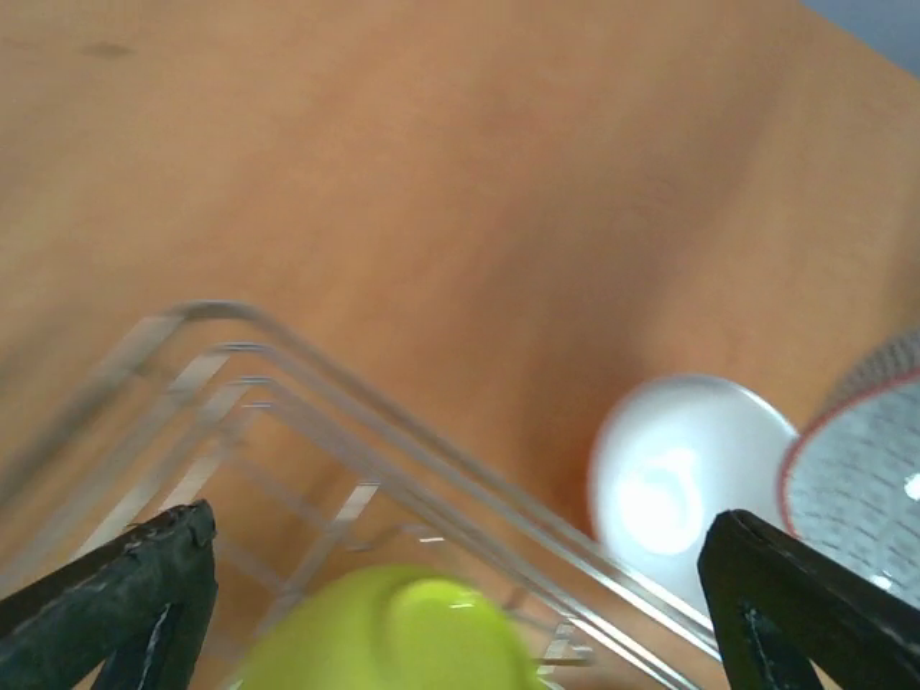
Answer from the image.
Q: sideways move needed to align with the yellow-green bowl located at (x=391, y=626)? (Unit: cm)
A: Left 2.0 cm.
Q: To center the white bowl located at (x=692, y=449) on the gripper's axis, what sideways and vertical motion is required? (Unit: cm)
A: Right 12.4 cm, then down 11.2 cm.
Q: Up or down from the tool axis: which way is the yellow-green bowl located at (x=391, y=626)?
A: Down.
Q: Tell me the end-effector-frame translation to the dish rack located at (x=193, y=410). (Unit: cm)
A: Left 13.0 cm, then down 7.6 cm, then forward 15.5 cm.
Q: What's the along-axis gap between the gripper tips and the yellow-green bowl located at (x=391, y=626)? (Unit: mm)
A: 41 mm.
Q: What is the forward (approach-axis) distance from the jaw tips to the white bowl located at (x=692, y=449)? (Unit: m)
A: 0.176 m.
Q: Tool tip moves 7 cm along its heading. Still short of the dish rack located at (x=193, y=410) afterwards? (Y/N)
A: Y.
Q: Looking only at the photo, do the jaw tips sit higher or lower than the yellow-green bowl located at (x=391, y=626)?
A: Higher.
